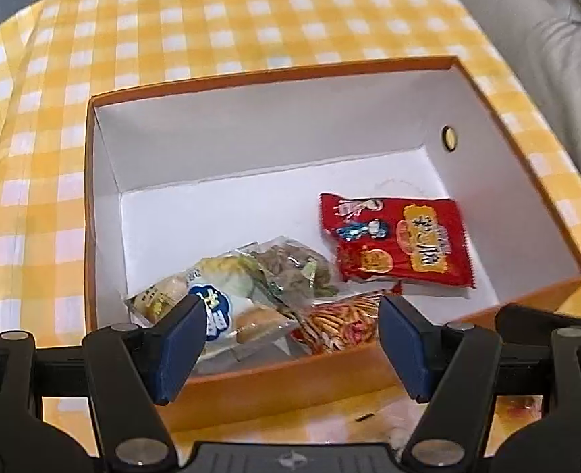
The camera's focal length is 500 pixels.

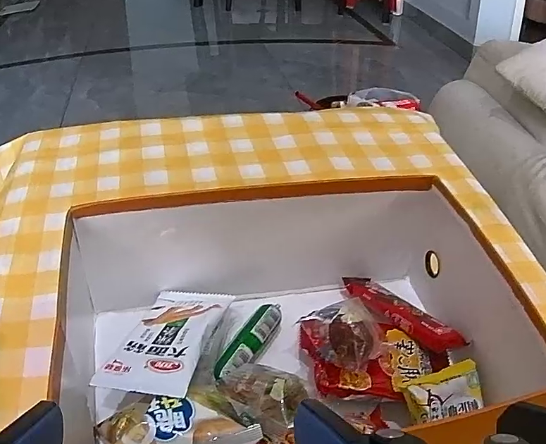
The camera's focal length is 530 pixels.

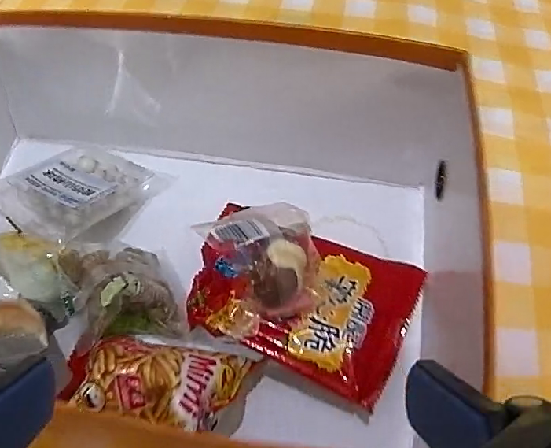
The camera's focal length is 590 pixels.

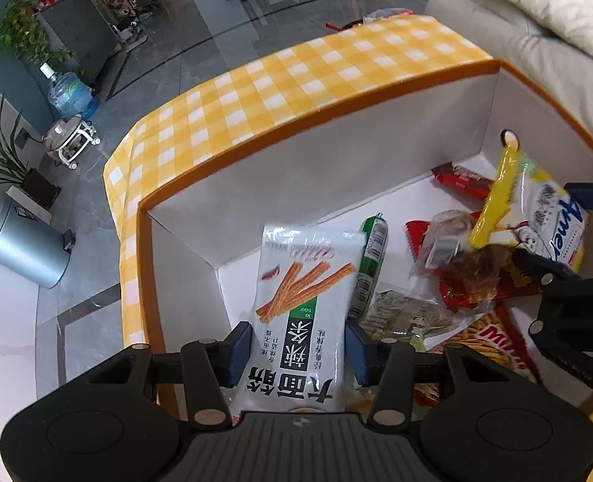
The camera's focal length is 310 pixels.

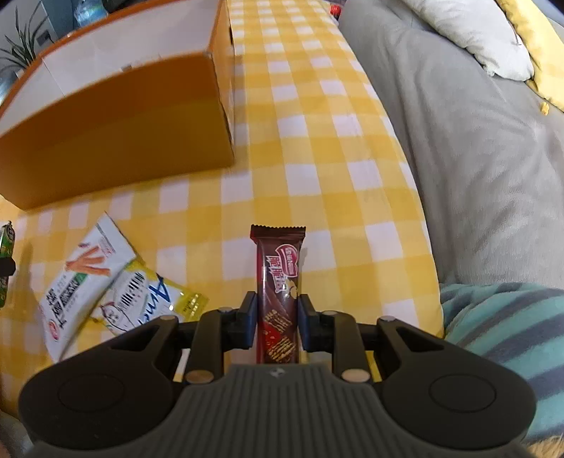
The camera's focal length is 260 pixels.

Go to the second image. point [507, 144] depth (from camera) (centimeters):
82.0
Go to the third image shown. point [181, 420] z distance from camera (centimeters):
24.3
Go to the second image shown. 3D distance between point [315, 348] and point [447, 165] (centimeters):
38.6
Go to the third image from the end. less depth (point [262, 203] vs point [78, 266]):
point [78, 266]
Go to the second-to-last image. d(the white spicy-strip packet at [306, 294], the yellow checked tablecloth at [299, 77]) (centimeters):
35.5
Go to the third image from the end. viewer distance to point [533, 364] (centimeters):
30.8
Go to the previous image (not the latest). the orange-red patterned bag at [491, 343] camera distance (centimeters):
15.5
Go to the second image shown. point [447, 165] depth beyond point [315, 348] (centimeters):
28.4
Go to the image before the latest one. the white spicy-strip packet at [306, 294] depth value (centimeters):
15.1
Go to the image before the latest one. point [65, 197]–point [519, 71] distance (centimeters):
174.5
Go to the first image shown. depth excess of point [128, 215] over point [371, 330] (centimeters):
8.5
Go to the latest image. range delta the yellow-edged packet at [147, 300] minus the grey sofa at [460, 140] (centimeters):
-15.4
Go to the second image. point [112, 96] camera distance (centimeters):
177.9
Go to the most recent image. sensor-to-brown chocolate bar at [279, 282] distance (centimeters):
14.0
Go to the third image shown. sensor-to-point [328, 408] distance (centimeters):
29.2
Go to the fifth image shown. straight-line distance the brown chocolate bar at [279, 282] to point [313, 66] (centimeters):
28.7
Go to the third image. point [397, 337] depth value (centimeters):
30.0
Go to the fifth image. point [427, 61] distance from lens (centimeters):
38.0
